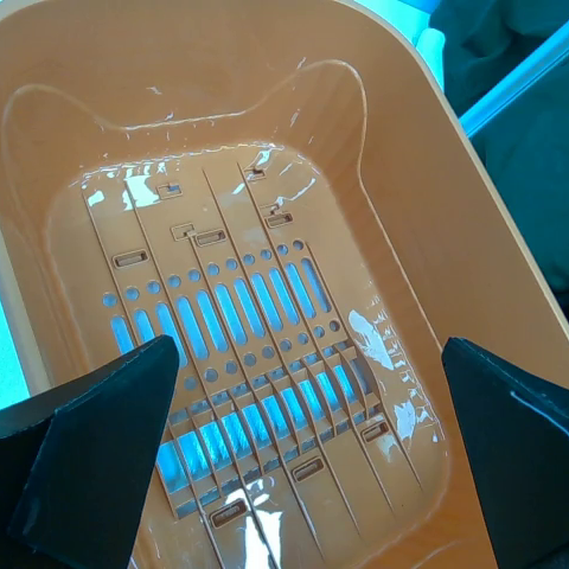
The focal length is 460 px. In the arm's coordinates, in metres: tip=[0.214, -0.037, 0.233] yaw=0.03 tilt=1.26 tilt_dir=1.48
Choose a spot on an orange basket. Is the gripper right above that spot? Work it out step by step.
Orange basket: pixel (471, 237)
Going straight down, the gripper lands at: (209, 413)
Offset right in the picture ≈ 0.148 m
Offset up in the picture ≈ 0.113 m
Picture right, in the arm's axes = (cos(yaw), sin(yaw)) = (cos(0.03), sin(0.03)) = (1.000, 0.030)
Picture up, in the arm's axes = (-sin(yaw), cos(yaw)) = (-0.030, 1.000)
Move = offset right * picture right + offset up * picture up = 0.148 * (1.000, 0.030) + 0.113 * (-0.030, 1.000) = (0.145, 0.117) m
Target = tip + move = (0.214, -0.037) + (0.145, 0.117) = (0.359, 0.080) m
Length of the move = sqrt(0.145^2 + 0.117^2) = 0.186 m
Lined up (within 0.02 m)? 0.186 >= 0.02, so no
